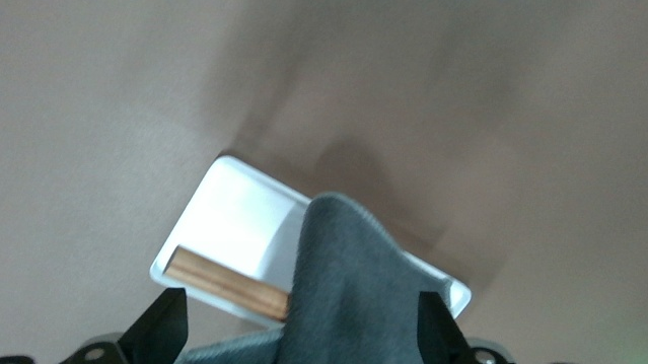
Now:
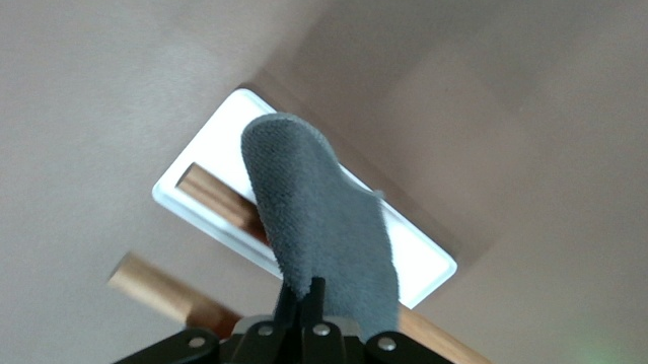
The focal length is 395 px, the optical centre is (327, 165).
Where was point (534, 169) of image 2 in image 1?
[528, 182]
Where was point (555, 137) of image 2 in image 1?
[541, 147]
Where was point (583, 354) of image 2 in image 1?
[624, 361]
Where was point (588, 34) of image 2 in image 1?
[550, 45]
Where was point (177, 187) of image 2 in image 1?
[165, 273]
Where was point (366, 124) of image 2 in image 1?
[351, 168]
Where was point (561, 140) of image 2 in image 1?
[547, 149]
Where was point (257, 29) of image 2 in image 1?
[227, 98]
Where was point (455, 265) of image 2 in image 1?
[469, 291]
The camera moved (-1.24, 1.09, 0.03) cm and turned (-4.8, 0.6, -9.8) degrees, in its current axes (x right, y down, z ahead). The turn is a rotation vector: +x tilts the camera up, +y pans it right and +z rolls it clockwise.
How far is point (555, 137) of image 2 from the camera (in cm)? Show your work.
Match in image 1: (541, 147)
Lens distortion: small
Without the rotation = (541, 147) rotated by (4.8, -0.6, 9.8) degrees = (539, 150)
Parallax in x = 539 - 555 = -16 px
Pixels from centre = 539 - 327 = 212 px
Depth = (focal length * move right - pixels from centre * move ahead) / parallax = (395 * (-1.24) - 212 * 0.03) / (-16) = (-489.8 - 6.36) / (-16) = -496.16 / (-16) = 31.0 cm
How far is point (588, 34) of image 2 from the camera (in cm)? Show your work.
Match in image 1: (550, 45)
Lens distortion: small
Without the rotation = (550, 45) rotated by (4.8, -0.6, 9.8) degrees = (570, 50)
Parallax in x = 570 - 588 = -18 px
Pixels from centre = 570 - 327 = 243 px
Depth = (focal length * move right - pixels from centre * move ahead) / parallax = (395 * (-1.24) - 243 * 0.03) / (-18) = (-489.8 - 7.29) / (-18) = -497.09 / (-18) = 27.6 cm
